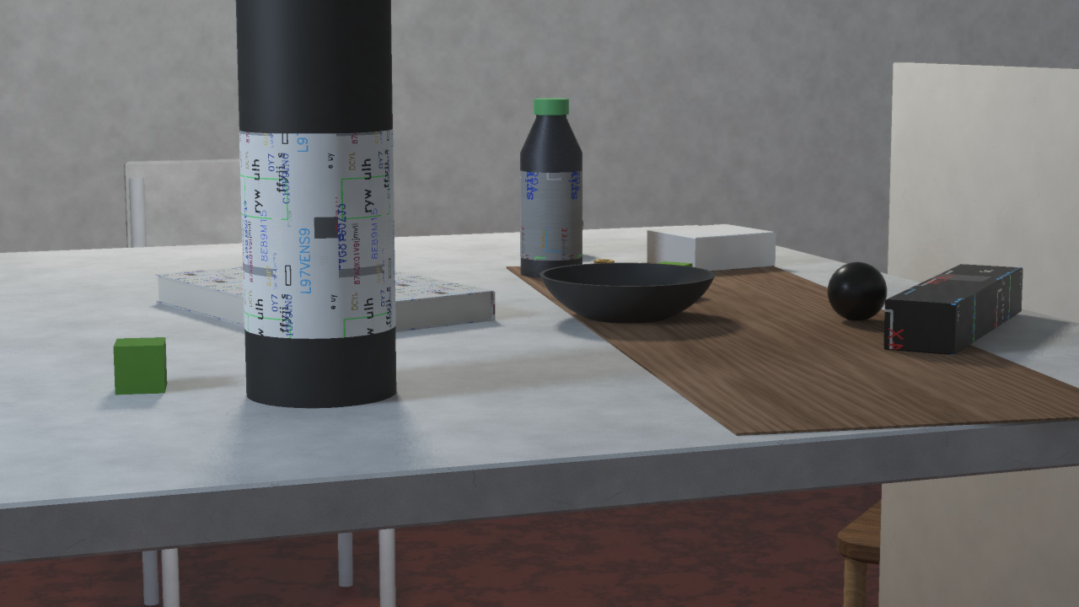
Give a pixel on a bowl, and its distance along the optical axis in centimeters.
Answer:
(627,298), 127.9 centimeters

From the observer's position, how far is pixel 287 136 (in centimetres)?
101.0

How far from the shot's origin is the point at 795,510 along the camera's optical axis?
4169 millimetres

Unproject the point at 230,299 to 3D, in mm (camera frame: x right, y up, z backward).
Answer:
(-225, 3, -1328)

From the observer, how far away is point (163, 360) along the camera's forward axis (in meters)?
1.073

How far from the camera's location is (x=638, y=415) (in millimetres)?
1012

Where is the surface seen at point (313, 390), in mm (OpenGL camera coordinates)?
(-128, -49, -1030)

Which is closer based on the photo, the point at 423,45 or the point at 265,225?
the point at 265,225

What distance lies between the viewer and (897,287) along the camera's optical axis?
1.502 meters

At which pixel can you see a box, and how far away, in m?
(952, 308), 1.180 m

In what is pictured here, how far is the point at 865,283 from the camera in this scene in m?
1.299

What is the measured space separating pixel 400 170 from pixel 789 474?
3.680 m

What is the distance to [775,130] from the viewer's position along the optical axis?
4.870 m

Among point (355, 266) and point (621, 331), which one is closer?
point (355, 266)

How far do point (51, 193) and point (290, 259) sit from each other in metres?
3.471

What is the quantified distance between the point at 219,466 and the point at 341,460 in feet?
0.197

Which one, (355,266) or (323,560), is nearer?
(355,266)

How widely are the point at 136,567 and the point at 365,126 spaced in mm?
2886

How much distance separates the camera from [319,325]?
1.025 meters
